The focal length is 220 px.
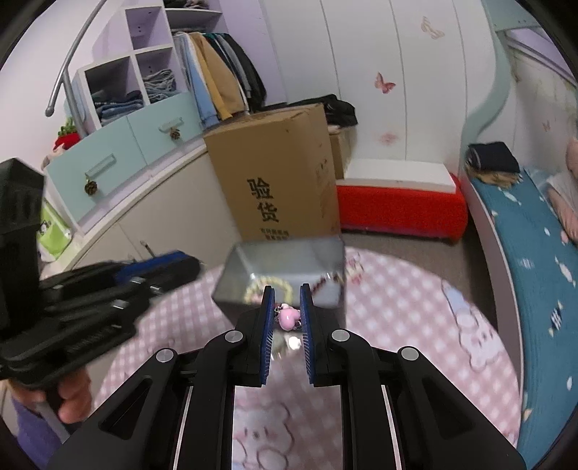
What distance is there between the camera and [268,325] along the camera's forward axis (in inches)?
3.48

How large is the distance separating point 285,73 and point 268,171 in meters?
0.85

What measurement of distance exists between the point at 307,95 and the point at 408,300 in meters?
1.38

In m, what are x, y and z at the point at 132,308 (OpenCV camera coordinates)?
(-0.074, 0.033, 0.086)

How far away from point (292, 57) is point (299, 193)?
3.173 ft

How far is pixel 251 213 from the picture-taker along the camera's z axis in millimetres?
1054

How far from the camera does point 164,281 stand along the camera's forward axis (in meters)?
0.12

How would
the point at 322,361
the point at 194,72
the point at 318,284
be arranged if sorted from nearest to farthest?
the point at 322,361 → the point at 318,284 → the point at 194,72

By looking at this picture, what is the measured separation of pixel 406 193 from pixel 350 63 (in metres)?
0.83

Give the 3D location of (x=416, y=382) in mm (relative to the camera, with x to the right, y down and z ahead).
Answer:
(41, 44, 50)

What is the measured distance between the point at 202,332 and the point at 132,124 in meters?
0.84

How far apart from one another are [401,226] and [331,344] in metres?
1.29

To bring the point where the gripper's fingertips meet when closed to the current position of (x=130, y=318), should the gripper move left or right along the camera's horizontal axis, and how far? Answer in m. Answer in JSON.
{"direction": "left", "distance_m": 0.073}

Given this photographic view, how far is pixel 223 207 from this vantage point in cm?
107.1

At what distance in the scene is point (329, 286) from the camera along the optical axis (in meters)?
0.29

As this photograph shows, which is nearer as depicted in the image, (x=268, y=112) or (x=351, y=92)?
(x=268, y=112)

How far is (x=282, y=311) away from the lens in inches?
4.99

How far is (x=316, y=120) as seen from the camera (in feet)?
2.67

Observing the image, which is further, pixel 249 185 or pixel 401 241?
pixel 401 241

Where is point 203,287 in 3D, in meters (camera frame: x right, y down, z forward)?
(-0.136, 0.077, 0.348)

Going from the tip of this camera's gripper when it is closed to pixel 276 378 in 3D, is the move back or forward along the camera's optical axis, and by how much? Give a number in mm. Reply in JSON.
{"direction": "forward", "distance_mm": 85}

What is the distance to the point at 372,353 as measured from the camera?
6.6 cm

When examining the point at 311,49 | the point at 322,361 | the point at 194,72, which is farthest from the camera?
the point at 311,49

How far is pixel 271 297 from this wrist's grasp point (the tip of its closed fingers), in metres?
0.02

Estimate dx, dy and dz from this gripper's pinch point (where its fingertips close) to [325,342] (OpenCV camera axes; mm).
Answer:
(14, 2, -52)

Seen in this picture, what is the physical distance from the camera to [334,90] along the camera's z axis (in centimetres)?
111.9
